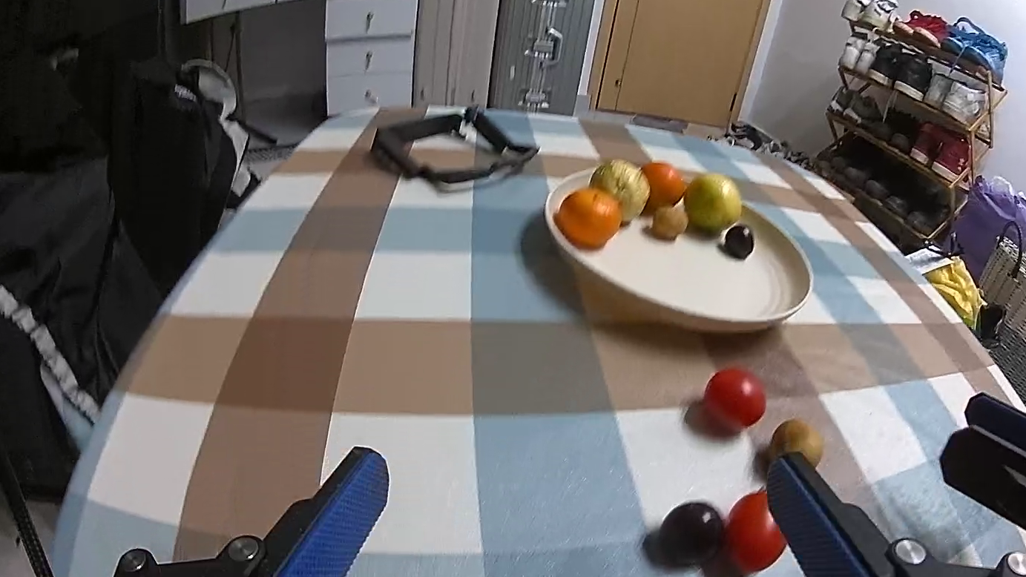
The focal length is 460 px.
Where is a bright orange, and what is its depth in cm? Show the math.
Position in the image: (590, 214)
Edges: (568, 195), (610, 237)
Size in the image = √((610 - 568)² + (237 - 195)²) = 59 px
Actual size ≈ 4.1 cm
Depth = focal length · actual size / size in the image = 460 · 4.1 / 59 = 32.0 cm
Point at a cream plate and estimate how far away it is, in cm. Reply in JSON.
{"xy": [698, 288], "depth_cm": 30.6}
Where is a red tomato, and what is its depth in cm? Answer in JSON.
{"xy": [756, 542], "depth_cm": 14.9}
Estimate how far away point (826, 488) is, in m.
0.09
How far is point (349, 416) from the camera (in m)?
0.19
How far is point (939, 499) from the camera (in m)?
0.20
